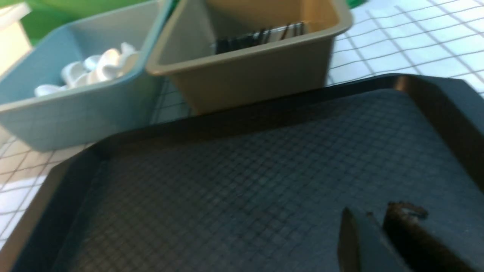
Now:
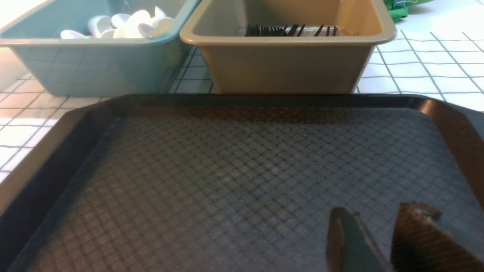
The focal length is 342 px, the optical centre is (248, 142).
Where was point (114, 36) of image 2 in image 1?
[87, 81]
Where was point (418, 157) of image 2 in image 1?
[400, 137]
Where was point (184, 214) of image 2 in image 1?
[180, 245]
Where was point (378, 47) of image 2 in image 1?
[345, 32]
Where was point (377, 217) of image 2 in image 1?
[368, 208]
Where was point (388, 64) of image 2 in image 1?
[358, 48]
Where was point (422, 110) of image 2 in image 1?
[398, 88]
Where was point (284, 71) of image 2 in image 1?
[254, 80]
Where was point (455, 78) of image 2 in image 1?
[425, 48]
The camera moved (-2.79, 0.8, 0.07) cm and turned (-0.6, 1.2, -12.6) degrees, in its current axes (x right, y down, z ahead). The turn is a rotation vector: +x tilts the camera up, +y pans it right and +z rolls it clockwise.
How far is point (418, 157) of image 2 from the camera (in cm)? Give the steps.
Same point in image 1: (400, 137)
Lens distortion: small
Without the rotation = (400, 137) rotated by (0.6, -1.2, 12.6) degrees = (389, 166)
Disparity in x = 389 − 418 = -29 px
Pixels from centre = 389 − 248 = 141 px
Depth = (focal length × move right − pixels from centre × move ahead) ÷ disparity = (342 × (-2.79) − 141 × 0.07) ÷ (-29) = (-954.18 − 9.87) ÷ (-29) = -964.05 ÷ (-29) = 33.2 cm
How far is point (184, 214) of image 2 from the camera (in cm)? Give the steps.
Same point in image 1: (180, 245)
Lens distortion: small
Without the rotation = (180, 245) rotated by (0.6, -1.2, 12.6) degrees = (152, 224)
Disparity in x = 152 − 184 = -32 px
Pixels from centre = 152 − 248 = -96 px
Depth = (focal length × move right − pixels from centre × move ahead) ÷ disparity = (342 × (-2.79) − (-96) × 0.07) ÷ (-32) = (-954.18 − (-6.72)) ÷ (-32) = -947.46 ÷ (-32) = 29.6 cm
